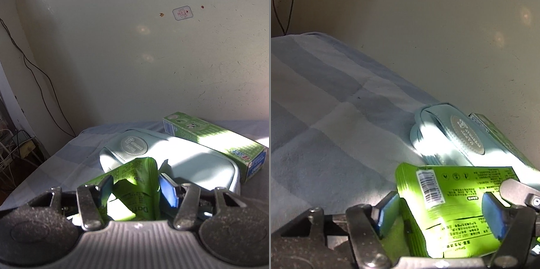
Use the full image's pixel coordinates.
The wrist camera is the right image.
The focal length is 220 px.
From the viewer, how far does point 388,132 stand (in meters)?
0.231

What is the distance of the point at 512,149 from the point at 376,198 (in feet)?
0.716

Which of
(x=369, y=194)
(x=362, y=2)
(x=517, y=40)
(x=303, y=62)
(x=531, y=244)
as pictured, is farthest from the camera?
(x=362, y=2)

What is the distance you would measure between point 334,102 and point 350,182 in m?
0.100

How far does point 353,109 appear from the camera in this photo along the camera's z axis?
0.232 m

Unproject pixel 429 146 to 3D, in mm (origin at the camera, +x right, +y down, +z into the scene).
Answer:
(23, 12, 216)

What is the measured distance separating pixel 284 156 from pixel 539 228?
0.542ft

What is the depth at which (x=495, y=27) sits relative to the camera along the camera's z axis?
0.988 ft

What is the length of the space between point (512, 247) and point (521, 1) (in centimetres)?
35.4

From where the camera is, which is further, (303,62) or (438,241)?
(303,62)

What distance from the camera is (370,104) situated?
257mm

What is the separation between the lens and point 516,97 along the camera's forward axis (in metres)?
0.341

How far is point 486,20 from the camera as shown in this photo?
0.300 m

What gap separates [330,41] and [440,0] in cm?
19.8

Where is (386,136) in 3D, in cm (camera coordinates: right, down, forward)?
(-1.9, 0.2, 22.5)

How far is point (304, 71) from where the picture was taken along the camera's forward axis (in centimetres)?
24.5

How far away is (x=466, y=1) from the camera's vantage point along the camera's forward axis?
29.6cm

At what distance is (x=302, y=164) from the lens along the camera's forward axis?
15.0 cm

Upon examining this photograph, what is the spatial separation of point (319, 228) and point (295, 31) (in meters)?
0.458

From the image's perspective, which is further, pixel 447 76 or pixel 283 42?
pixel 447 76

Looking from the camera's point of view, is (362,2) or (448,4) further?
(362,2)

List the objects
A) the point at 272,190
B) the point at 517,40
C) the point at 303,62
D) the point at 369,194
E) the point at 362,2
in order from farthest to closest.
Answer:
the point at 362,2, the point at 517,40, the point at 303,62, the point at 369,194, the point at 272,190

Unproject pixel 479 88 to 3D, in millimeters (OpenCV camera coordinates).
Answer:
(123, -79, 356)
